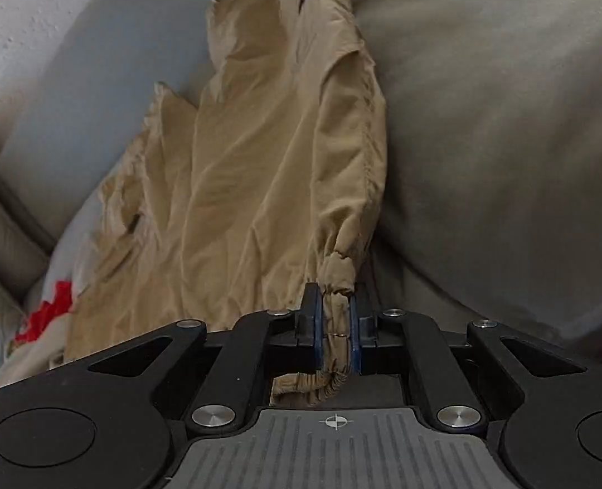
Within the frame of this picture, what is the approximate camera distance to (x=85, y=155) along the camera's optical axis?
2.644ft

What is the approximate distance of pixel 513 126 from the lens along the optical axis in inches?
6.33

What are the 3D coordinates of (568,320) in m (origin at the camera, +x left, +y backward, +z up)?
(-0.110, -0.147, -0.034)

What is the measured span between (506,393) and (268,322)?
0.178 feet

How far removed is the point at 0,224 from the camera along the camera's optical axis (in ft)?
2.913

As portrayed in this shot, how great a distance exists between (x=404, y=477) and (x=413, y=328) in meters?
0.047

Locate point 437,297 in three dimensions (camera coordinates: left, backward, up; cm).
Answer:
(-6.8, -20.1, -2.7)

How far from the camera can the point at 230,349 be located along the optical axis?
83 mm

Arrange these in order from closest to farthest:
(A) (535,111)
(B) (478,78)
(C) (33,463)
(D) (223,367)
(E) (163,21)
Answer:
1. (C) (33,463)
2. (D) (223,367)
3. (A) (535,111)
4. (B) (478,78)
5. (E) (163,21)

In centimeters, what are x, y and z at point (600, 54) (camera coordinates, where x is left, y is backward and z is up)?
(-12.0, -12.5, 7.6)

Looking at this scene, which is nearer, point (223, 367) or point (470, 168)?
point (223, 367)

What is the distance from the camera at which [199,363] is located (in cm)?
8.7

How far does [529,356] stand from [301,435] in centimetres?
5.2

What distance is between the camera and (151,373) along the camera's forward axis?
0.073 m

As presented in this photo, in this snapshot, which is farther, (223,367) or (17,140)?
(17,140)

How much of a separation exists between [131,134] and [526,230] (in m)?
0.766

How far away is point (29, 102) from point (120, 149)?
0.280 m

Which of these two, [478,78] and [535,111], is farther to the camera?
[478,78]

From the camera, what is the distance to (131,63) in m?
0.675

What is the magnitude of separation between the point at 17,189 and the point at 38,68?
12.53 inches

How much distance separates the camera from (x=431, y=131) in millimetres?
197

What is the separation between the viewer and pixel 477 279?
18.1 centimetres

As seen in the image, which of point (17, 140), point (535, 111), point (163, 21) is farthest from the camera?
point (17, 140)
